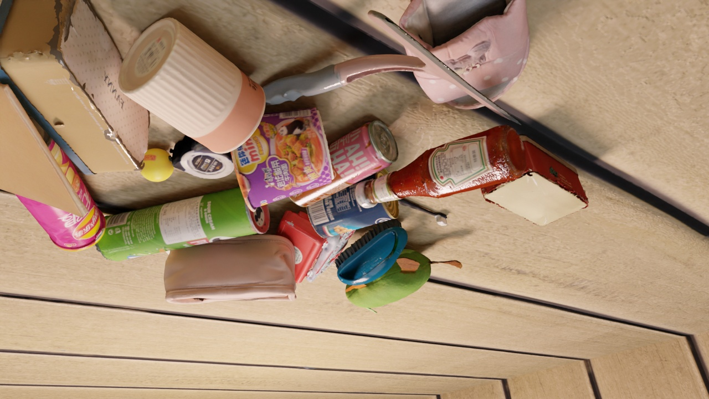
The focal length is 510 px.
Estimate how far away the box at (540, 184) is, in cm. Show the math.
Opposite edges: (482, 189), (587, 205)
True span parallel to the image plane ≈ 15.0 cm
Span in the image = √((587 - 482)² + (205 - 189)²) = 106 px
Depth = focal length × true span / span in the image = 510 × 15.0 / 106 = 72.2 cm
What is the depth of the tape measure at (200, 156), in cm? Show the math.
Opposite edges: (170, 149), (231, 173)
True span parallel to the image plane ≈ 7.9 cm
Span in the image = √((231 - 170)² + (173 - 149)²) = 66 px
Depth = focal length × true span / span in the image = 510 × 7.9 / 66 = 61.0 cm
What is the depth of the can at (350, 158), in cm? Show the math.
Opposite edges: (290, 198), (396, 140)
True span parallel to the image plane ≈ 14.9 cm
Span in the image = √((396 - 290)² + (198 - 140)²) = 121 px
Depth = focal length × true span / span in the image = 510 × 14.9 / 121 = 62.8 cm
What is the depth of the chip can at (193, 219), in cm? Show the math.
Opposite edges: (95, 245), (269, 211)
True span parallel to the image plane ≈ 24.9 cm
Span in the image = √((269 - 95)² + (245 - 211)²) = 177 px
Depth = focal length × true span / span in the image = 510 × 24.9 / 177 = 71.7 cm
